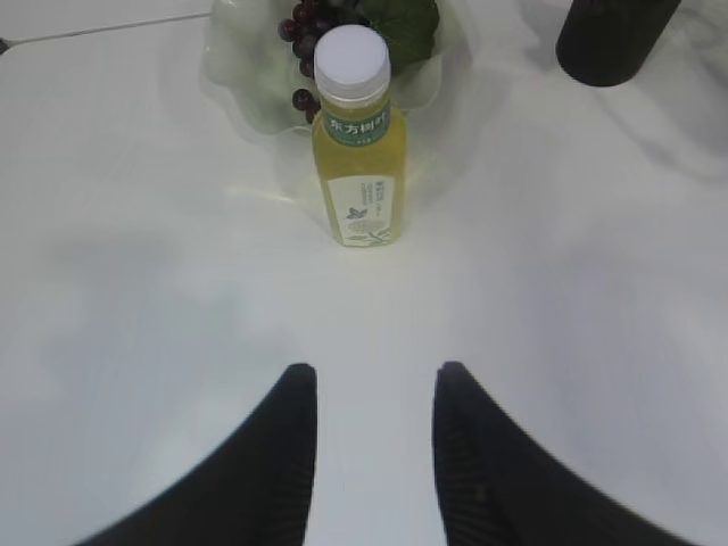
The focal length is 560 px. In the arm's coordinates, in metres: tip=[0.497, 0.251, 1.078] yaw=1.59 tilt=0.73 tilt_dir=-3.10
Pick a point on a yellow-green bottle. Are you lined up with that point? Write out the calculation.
Yellow-green bottle: pixel (357, 147)
Where the gripper would land, going straight down: (379, 450)
Gap right in the image ≈ -0.011 m
Gap up in the image ≈ 0.167 m
Image right, in the arm's axes = (cos(yaw), sin(yaw)) = (cos(1.59), sin(1.59)) = (-0.019, 1.000)
Image up, in the arm's axes = (-sin(yaw), cos(yaw)) = (-1.000, -0.019)
Move = gap right × image right + gap up × image up = -0.011 × (-0.019, 1.000) + 0.167 × (-1.000, -0.019) = (-0.167, -0.014) m
New position = tip + move = (0.497, 0.251) + (-0.167, -0.014) = (0.330, 0.237) m
Distance to move = √((-0.167)² + (-0.014)²) = 0.168 m
Lined up (within 0.02 m)? 0.168 ≥ 0.02, so no
